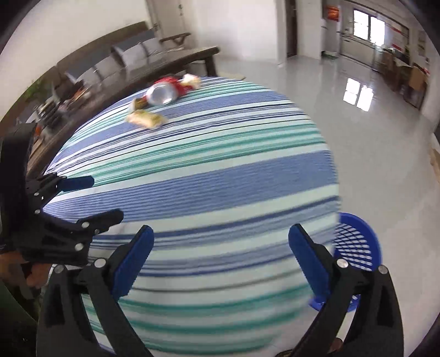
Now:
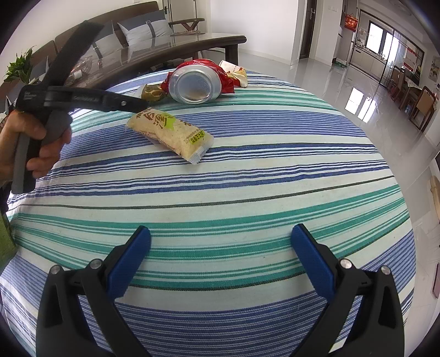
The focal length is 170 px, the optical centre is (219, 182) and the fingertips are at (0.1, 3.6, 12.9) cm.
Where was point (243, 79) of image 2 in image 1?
[197, 84]
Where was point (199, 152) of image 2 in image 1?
[157, 125]
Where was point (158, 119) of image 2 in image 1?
[139, 114]
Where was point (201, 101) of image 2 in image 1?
[166, 102]
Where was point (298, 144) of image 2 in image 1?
[216, 113]
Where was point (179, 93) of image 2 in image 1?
[153, 100]
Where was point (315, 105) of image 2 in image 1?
[246, 89]
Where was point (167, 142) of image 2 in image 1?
[143, 123]
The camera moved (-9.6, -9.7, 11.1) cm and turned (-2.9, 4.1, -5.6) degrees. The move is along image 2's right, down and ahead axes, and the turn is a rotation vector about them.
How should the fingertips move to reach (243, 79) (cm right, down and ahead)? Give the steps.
Match in image 1: (197, 84)
Lens distortion: too large to triangulate
Estimated depth ≈ 24.1 cm
Right of the camera ≈ 4.0 cm
Down from the camera ≈ -17.0 cm
From the fingertips = (right, down, depth) − fingertips = (4.0, -17.0, 24.1) − (0.1, 3.6, 12.9) = (3.9, -20.6, 11.2) cm
If I closed now, would that point be between the fingertips? no
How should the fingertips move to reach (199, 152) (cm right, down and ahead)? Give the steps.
Match in image 1: (157, 125)
Lens distortion: too large to triangulate
Estimated depth ≈ 14.0 cm
Right of the camera = (x − centre x) × depth / focal length = (199 − 219) × 14.0 / 170 = -1.6 cm
Down from the camera = (y − centre y) × depth / focal length = (152 − 182) × 14.0 / 170 = -2.5 cm
From the fingertips = (right, down, depth) − fingertips = (-1.6, -2.5, 14.0) − (0.1, 3.6, 12.9) = (-1.7, -6.1, 1.1) cm
If I closed now, would that point be between the fingertips? no
